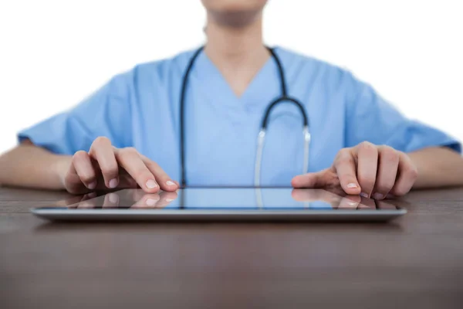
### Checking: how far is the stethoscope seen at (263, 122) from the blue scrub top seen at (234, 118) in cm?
3.4 centimetres

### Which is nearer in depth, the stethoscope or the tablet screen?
The tablet screen

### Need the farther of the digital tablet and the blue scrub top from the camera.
The blue scrub top

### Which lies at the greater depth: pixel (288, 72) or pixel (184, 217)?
Pixel (288, 72)

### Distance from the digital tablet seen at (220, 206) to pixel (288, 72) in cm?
37.8 centimetres

